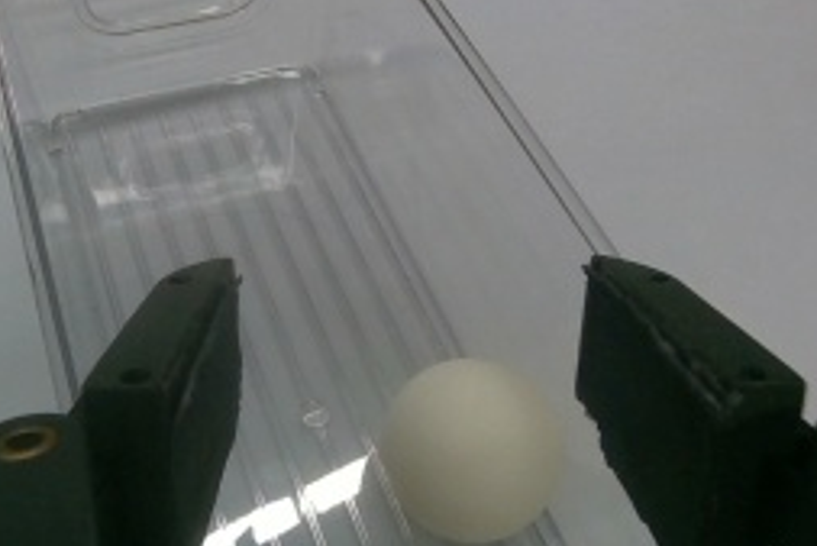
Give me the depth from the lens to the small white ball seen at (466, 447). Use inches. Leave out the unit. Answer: 5.7
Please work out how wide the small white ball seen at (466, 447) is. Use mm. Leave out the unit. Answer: 38
